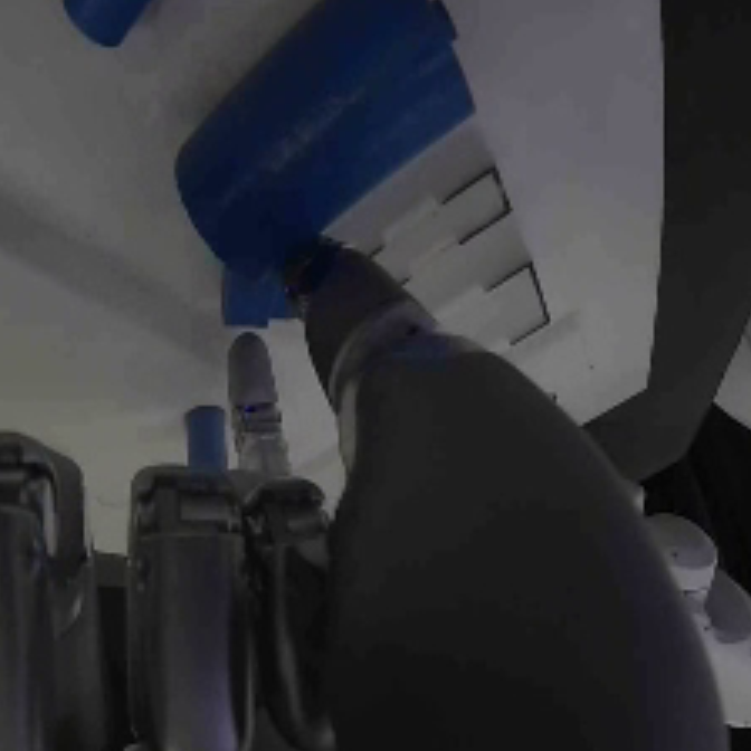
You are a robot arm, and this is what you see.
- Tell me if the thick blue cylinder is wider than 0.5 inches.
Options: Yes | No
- Yes
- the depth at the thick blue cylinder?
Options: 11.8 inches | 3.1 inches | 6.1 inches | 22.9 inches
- 3.1 inches
